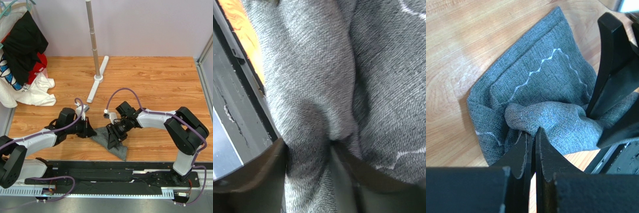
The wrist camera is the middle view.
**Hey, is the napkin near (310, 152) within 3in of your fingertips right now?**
Yes.

